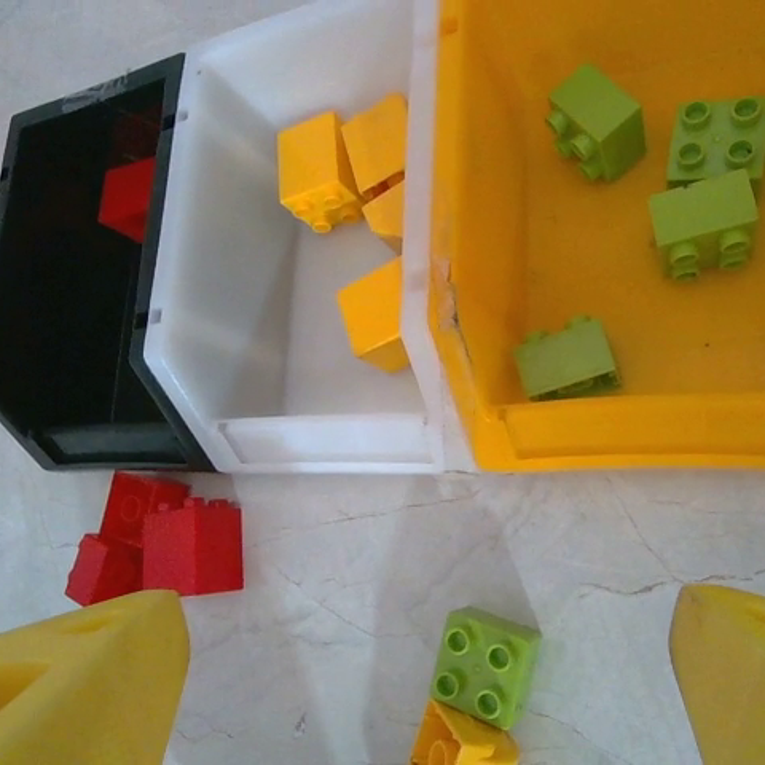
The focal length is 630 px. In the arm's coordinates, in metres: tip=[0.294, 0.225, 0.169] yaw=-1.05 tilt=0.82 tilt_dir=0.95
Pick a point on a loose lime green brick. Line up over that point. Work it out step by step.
Loose lime green brick: pixel (486, 666)
Where the gripper would land: (601, 582)
Gap right in the image ~ -0.038 m
Gap up in the image ~ -0.028 m
Image right, in the arm's axes = (cos(yaw), sin(yaw)) = (cos(-1.05), sin(-1.05)) = (0.498, -0.867)
Image up, in the arm's axes = (-sin(yaw), cos(yaw)) = (0.867, 0.498)
Move = gap right * image right + gap up * image up = -0.038 * (0.498, -0.867) + (-0.028) * (0.867, 0.498) = (-0.043, 0.019) m
New position = tip + move = (0.294, 0.225) + (-0.043, 0.019) = (0.251, 0.244) m
Distance to move = sqrt((-0.043)**2 + 0.019**2) = 0.047 m
Lined up before the move (within 0.02 m)? 0.047 >= 0.02, so no
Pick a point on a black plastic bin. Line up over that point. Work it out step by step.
Black plastic bin: pixel (10, 319)
Where the gripper would land: (601, 582)
Gap right in the image ~ -0.260 m
Gap up in the image ~ 0.125 m
Image right, in the arm's axes = (cos(yaw), sin(yaw)) = (cos(-1.05), sin(-1.05)) = (0.498, -0.867)
Image up, in the arm's axes = (-sin(yaw), cos(yaw)) = (0.867, 0.498)
Move = gap right * image right + gap up * image up = -0.260 * (0.498, -0.867) + 0.125 * (0.867, 0.498) = (-0.021, 0.288) m
New position = tip + move = (0.294, 0.225) + (-0.021, 0.288) = (0.273, 0.513) m
Distance to move = sqrt((-0.021)**2 + 0.288**2) = 0.289 m
Lined up before the move (within 0.02 m)? 0.289 >= 0.02, so no
